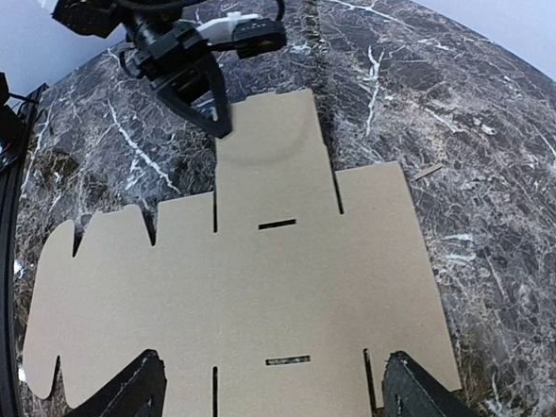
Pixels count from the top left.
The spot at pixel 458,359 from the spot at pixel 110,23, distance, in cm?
approximately 43.6 cm
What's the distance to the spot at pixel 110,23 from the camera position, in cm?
approximately 27.9 cm
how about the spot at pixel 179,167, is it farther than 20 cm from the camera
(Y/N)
Y
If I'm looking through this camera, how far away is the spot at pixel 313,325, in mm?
approximately 210 mm
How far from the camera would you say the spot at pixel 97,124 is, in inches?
approximately 16.4 in
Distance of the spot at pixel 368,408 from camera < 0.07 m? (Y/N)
N
